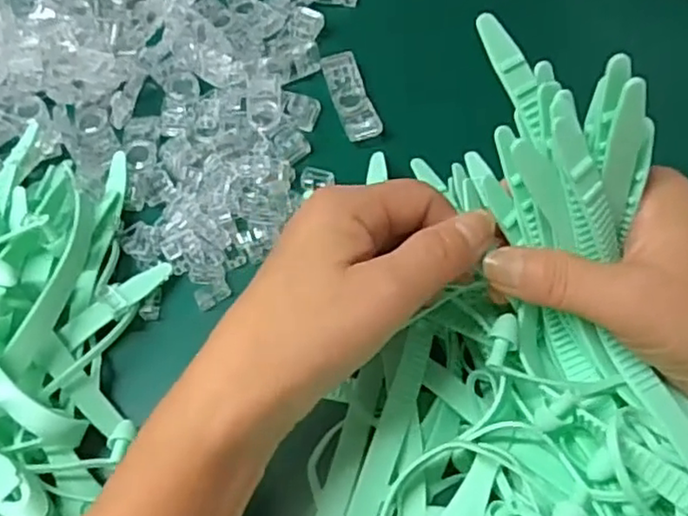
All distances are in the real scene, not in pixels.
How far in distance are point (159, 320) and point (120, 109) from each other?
0.431ft

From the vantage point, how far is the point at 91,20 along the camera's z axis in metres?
0.403

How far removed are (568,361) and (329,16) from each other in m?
0.265

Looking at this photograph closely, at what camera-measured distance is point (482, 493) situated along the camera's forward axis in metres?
0.257

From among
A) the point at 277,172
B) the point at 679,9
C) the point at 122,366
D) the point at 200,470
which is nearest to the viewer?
the point at 200,470

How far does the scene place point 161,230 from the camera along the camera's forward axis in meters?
0.335

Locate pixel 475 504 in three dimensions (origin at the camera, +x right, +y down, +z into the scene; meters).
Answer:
(0.051, 0.096, 0.257)

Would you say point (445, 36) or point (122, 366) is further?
point (445, 36)

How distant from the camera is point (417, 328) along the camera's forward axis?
29.1 cm

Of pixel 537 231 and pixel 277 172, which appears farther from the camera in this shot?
pixel 277 172

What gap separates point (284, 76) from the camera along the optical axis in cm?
38.5

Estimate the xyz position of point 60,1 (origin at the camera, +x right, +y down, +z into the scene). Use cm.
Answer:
(-17.5, -15.9, 40.8)

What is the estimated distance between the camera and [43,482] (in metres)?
0.271

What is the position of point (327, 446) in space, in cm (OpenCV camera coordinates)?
(-0.7, 8.3, 29.0)

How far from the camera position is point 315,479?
28.1cm

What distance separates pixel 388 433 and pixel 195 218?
0.482ft

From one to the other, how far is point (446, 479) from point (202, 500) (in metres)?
0.109

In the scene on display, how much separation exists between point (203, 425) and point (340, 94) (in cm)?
22.6

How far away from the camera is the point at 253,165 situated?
0.352 meters

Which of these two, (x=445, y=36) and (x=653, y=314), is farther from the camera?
(x=445, y=36)

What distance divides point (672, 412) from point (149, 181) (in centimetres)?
26.9

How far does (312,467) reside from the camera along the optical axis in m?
0.284

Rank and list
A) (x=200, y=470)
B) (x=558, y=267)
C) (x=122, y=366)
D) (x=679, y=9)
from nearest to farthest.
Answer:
(x=200, y=470) < (x=558, y=267) < (x=122, y=366) < (x=679, y=9)
